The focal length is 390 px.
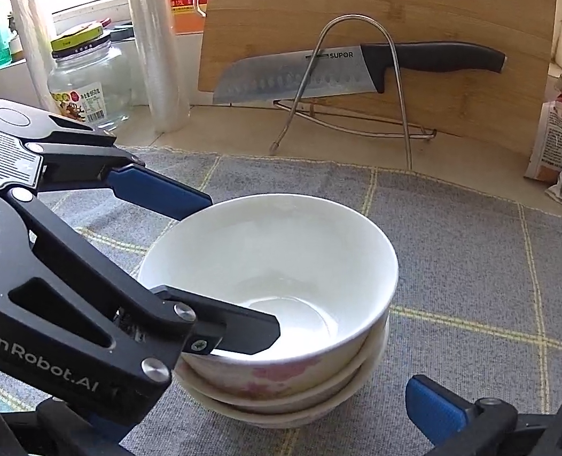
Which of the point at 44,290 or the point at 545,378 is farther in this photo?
the point at 545,378

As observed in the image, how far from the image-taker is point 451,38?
1.023 feet

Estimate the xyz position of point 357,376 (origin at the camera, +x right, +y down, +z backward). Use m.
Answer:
(0.033, 0.062, -0.158)

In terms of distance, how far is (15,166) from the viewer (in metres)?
0.110

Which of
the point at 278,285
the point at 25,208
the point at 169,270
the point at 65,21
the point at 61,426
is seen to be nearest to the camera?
the point at 61,426

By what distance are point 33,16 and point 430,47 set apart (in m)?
0.510

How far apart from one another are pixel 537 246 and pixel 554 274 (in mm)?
33

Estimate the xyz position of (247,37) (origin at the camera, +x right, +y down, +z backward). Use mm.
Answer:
(-34, -204, -387)

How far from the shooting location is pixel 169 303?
108 millimetres

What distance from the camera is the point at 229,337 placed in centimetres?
12.8

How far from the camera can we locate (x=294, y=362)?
132mm

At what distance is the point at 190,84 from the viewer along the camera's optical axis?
1.664 ft

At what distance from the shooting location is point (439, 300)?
257mm

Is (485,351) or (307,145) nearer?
(485,351)

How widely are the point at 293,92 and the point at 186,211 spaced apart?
9.14 inches

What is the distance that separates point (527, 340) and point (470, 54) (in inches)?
9.25

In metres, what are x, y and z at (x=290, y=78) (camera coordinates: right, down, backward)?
(0.009, -0.150, -0.379)

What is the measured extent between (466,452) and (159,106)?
18.85 inches

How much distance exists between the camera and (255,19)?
1.240ft

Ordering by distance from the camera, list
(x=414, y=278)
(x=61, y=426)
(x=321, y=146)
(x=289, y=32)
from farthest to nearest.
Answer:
(x=321, y=146), (x=289, y=32), (x=414, y=278), (x=61, y=426)

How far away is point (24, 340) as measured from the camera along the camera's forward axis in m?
0.067

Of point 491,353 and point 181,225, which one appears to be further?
point 491,353

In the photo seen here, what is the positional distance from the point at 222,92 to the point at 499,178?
309mm
